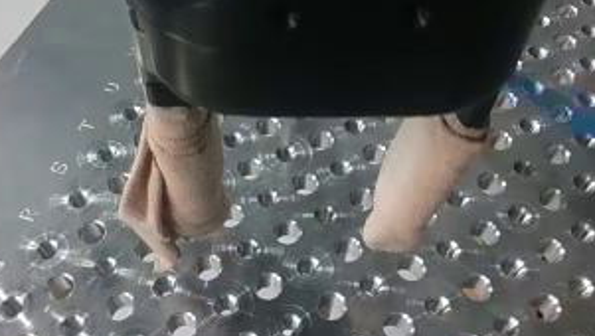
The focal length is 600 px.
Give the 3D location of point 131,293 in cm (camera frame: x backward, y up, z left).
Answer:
(-18.1, -3.8, 5.1)

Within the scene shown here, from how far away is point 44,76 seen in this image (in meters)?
0.232

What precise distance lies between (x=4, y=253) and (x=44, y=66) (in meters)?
0.083

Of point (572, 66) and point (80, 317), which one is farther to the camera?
point (572, 66)

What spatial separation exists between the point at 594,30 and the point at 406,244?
157 millimetres

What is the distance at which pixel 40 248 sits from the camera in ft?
0.620

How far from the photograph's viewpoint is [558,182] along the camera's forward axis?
211 millimetres

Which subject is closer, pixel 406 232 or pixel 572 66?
pixel 406 232

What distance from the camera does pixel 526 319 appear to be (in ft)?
0.596

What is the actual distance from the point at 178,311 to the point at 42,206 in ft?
0.201

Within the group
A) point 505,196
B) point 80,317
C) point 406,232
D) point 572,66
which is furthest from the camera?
point 572,66

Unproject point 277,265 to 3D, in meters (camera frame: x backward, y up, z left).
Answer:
(-0.189, -0.031, 0.006)

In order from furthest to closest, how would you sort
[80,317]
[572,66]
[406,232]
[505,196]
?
[572,66] → [505,196] → [80,317] → [406,232]

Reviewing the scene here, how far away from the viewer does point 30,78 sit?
0.759ft

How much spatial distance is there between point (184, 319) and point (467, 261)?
9.0cm

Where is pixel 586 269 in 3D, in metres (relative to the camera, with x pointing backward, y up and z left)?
(-0.192, -0.032, -0.090)

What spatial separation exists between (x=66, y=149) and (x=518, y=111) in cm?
16.7

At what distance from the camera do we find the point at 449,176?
136mm

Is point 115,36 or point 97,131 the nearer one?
point 97,131

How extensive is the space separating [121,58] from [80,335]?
0.114m

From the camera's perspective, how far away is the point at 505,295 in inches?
7.32

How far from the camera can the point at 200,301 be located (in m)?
0.181

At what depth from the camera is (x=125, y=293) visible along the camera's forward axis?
0.181m
